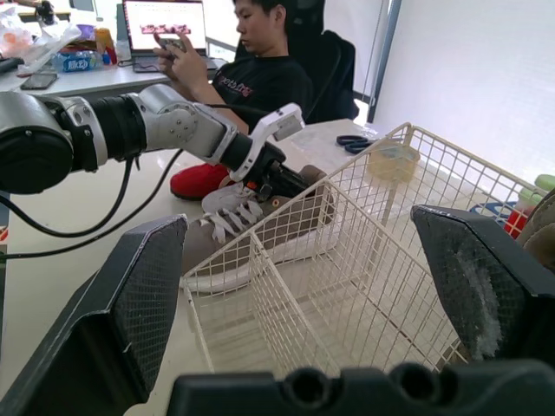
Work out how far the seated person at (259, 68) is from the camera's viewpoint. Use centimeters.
103.2cm.
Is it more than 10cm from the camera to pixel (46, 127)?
Yes.
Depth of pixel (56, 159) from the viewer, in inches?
11.1in.
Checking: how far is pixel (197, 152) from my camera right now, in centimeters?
40.6cm.
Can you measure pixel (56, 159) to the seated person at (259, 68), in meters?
0.853m.
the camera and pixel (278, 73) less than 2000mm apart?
Yes.
